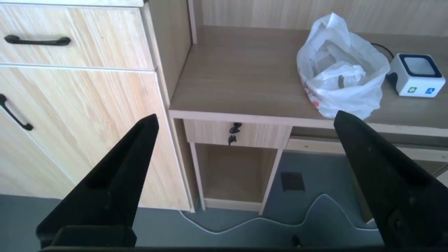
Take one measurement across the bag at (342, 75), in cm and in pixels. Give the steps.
Actual size ≈ 25.7 cm
Endpoints: (305, 42), (379, 108)
Apparent size = √((379 - 305)² + (108 - 42)²) = 99 px
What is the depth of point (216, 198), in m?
0.937
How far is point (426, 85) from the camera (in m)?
0.547
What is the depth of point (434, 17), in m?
0.714
